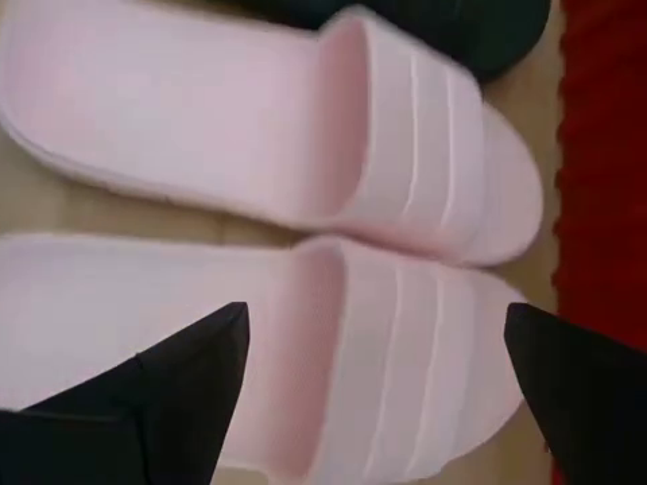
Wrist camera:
**Question:** Let me know the depth of pixel (209,182).
**Answer:** 18.8 centimeters

**Question:** farther from camera: pixel (430,299) than pixel (631,174)? (yes/no)
**Answer:** no

**Question:** Checking: how far is pixel (283,228) from my camera right now?
**Answer:** 20.9 centimeters

**Question:** closest to cam between pixel (307,131) and pixel (531,182)?
**Answer:** pixel (307,131)

**Question:** Tell me the distance from the viewpoint to pixel (611,31).
**Answer:** 24.6 centimeters

**Question:** What's the spatial distance between pixel (283,228) and pixel (209,182)?
**Answer:** 4.1 centimeters

**Question:** What is the distance between pixel (307,131) and pixel (430,299), measured point to point?
**Answer:** 9.3 centimeters

